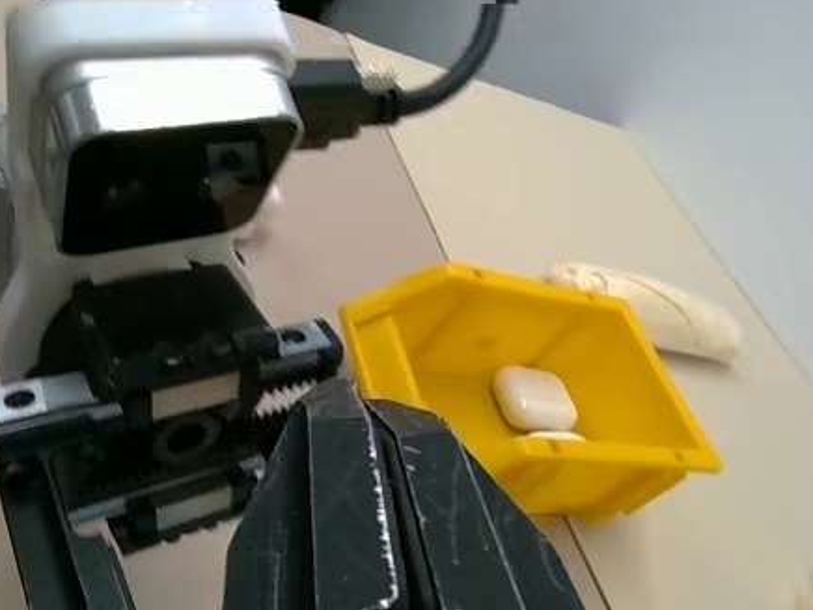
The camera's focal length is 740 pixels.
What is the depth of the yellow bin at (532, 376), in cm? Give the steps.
Real size ≈ 17.2 cm
Edge pixels: (399, 280), (677, 481)
Size in pixels = sqrt((677 - 399)^2 + (481 - 280)^2) = 343 px
Depth = focal length * real size / size in pixels = 740 * 17.2 / 343 = 37.1 cm
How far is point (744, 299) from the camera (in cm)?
69.4
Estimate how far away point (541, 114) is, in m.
0.773
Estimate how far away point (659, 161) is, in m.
0.792
